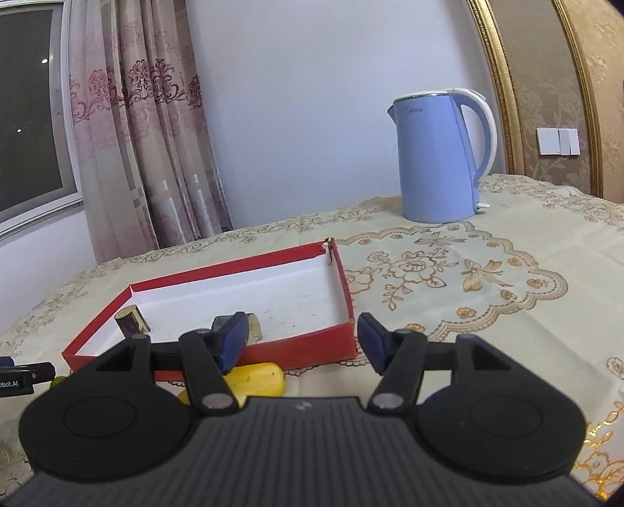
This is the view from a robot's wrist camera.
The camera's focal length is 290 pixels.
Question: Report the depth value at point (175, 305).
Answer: roughly 36.9 centimeters

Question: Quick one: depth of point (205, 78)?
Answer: roughly 121.8 centimeters

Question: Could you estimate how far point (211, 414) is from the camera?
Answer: roughly 5.3 centimeters

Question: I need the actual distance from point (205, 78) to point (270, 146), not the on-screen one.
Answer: roughly 52.4 centimeters

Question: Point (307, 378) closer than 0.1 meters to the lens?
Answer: no

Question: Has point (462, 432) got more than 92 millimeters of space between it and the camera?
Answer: no

